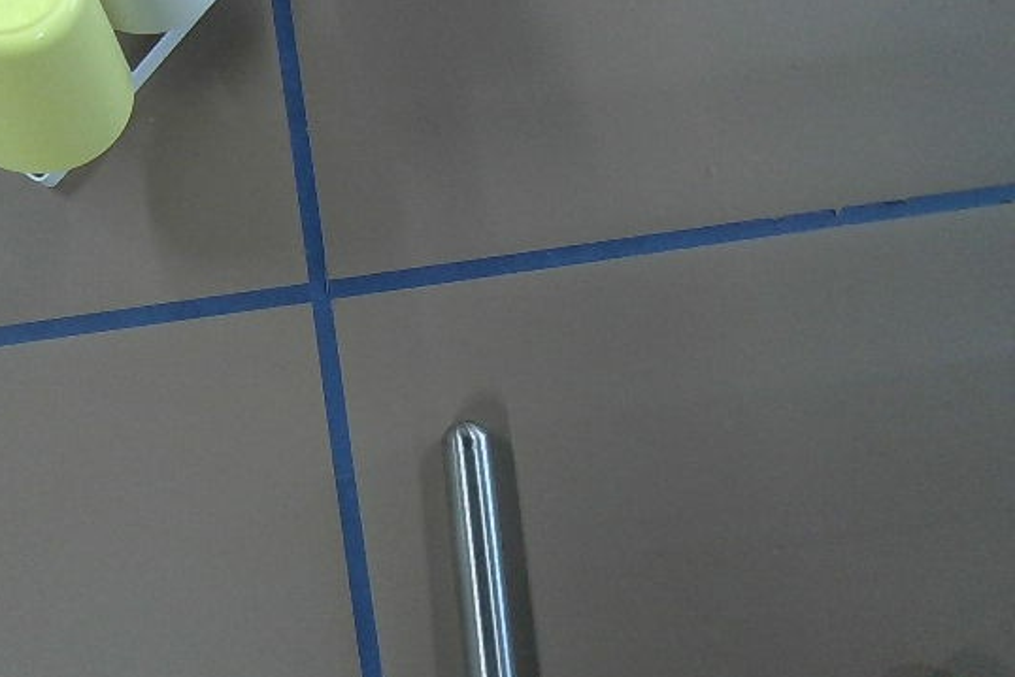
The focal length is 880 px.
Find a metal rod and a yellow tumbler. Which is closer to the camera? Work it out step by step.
Metal rod: pixel (468, 447), depth ≈ 41.9 cm
Yellow tumbler: pixel (27, 63), depth ≈ 30.2 cm
Depths: 30.2 < 41.9
Closer: yellow tumbler
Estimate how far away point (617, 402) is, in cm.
43.6
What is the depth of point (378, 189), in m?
0.445
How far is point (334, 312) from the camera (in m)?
0.439
